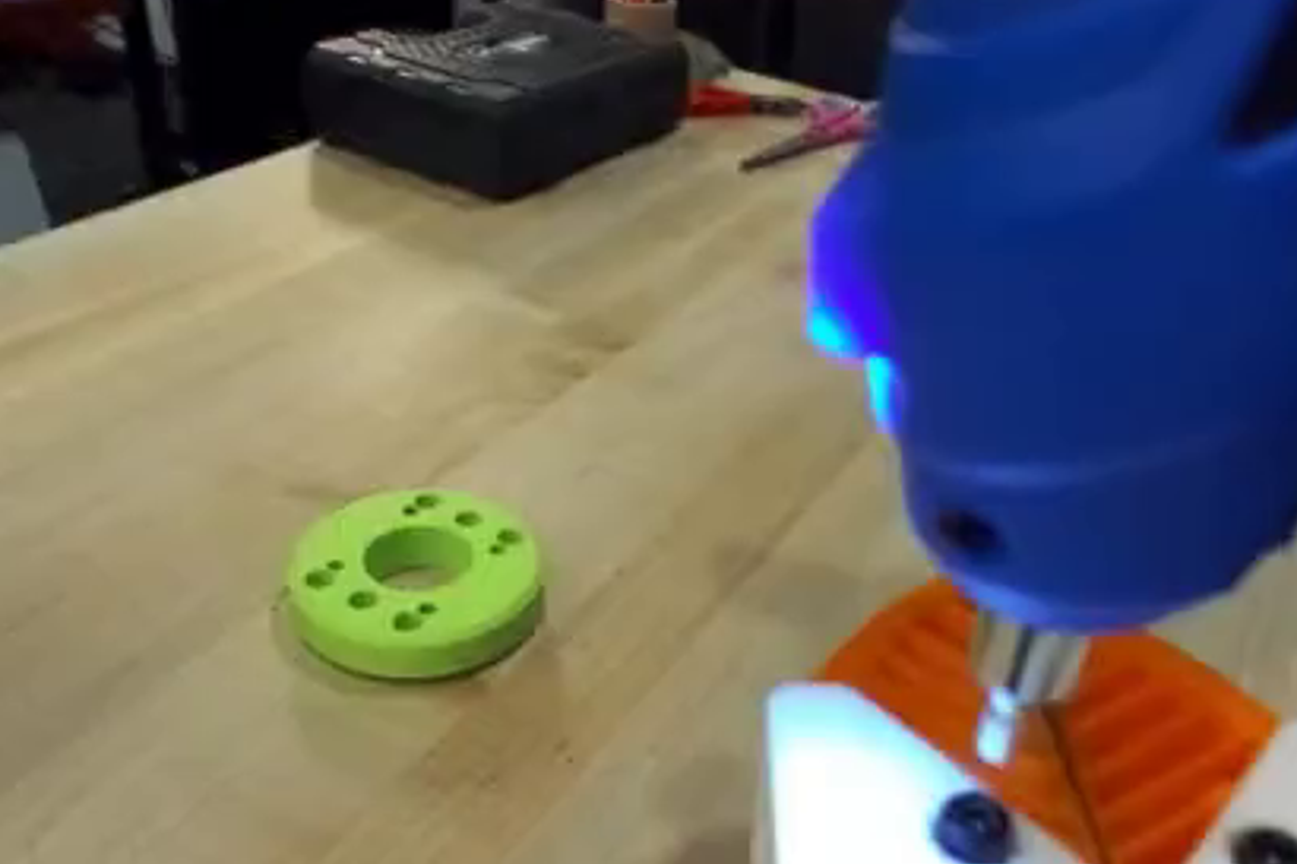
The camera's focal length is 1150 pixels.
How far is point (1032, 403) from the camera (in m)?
0.11
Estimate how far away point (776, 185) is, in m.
0.80
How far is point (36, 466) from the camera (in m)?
0.46
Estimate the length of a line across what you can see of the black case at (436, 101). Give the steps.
Actual size ≈ 26.2 cm
Edges: (305, 101), (681, 101)
Apparent size = 681 - 305 = 376 px
